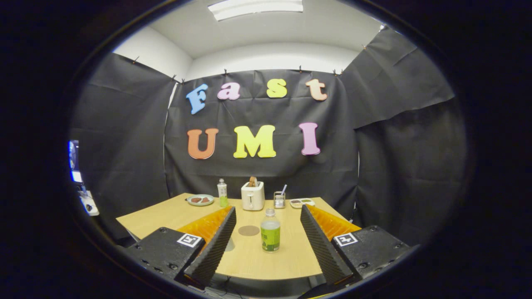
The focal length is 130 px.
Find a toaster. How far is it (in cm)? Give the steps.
Location: (252, 194)
Edge pixels: (241, 196), (264, 195)
Apparent size = sqrt((264 - 241)^2 + (196 - 195)^2) = 23 px
Physical size: about 13.4 cm
Distance = focal length * physical size / apparent size = 130 * 13.4 / 23 = 75.7 cm
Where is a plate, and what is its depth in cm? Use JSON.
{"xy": [200, 199], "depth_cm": 77.3}
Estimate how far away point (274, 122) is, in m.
1.076
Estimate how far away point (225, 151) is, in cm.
105.0
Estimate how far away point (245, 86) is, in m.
1.107
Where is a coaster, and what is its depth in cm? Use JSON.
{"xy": [249, 230], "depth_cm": 49.2}
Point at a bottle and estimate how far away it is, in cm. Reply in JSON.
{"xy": [271, 236], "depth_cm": 30.9}
